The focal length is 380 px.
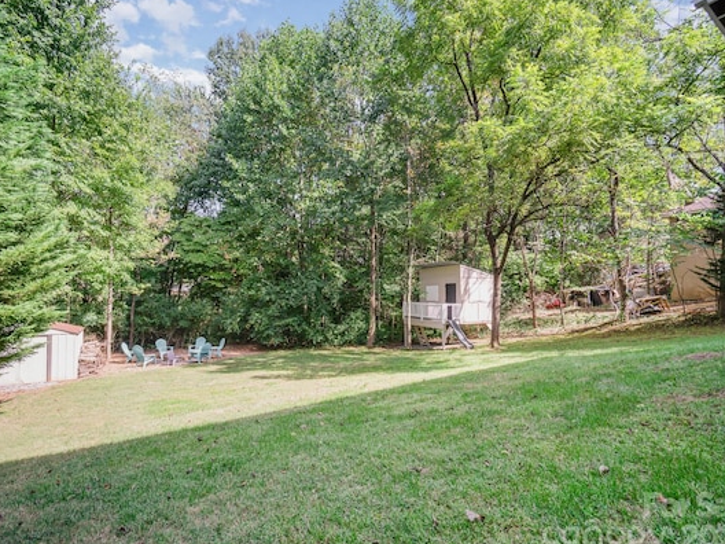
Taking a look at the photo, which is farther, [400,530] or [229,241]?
[229,241]

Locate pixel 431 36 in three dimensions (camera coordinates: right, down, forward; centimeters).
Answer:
(227, -783, 1282)

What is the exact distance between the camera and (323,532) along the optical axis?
256 centimetres

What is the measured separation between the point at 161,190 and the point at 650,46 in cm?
1901

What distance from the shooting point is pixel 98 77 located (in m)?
12.9

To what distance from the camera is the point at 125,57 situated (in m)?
15.0

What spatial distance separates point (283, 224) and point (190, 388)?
9678mm

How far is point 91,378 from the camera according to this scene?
10747 mm

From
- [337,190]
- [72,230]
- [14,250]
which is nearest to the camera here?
[14,250]

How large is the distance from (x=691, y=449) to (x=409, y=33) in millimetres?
14506

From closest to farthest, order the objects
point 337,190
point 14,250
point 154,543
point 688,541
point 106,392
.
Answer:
1. point 688,541
2. point 154,543
3. point 14,250
4. point 106,392
5. point 337,190

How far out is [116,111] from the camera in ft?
44.5

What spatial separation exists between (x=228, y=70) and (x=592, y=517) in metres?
28.7

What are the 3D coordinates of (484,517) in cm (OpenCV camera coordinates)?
(80, 163, 251)

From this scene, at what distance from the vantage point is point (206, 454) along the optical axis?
4.32 metres

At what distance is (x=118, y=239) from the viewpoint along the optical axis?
43.9 ft

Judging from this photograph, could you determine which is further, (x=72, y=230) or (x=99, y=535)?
(x=72, y=230)

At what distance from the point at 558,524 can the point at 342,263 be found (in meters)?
17.8

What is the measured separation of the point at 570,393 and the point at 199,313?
675 inches

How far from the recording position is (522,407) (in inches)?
182

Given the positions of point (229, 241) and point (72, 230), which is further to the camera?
point (229, 241)

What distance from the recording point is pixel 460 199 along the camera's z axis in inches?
490

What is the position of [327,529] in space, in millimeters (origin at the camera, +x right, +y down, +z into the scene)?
(-250, 1801, 2585)
